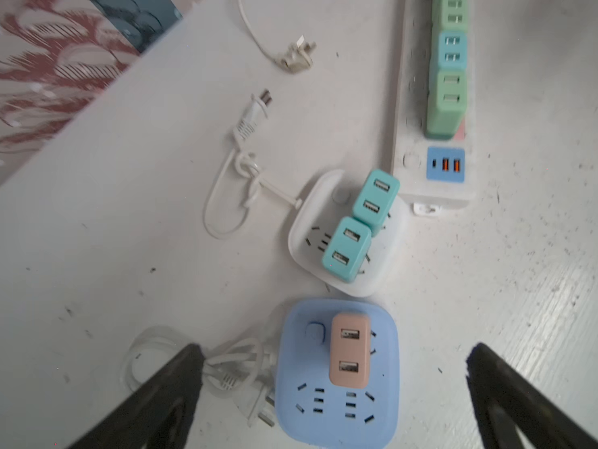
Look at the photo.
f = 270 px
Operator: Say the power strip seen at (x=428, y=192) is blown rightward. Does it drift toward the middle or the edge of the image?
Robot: the edge
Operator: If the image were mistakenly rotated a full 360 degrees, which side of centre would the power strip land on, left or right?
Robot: right
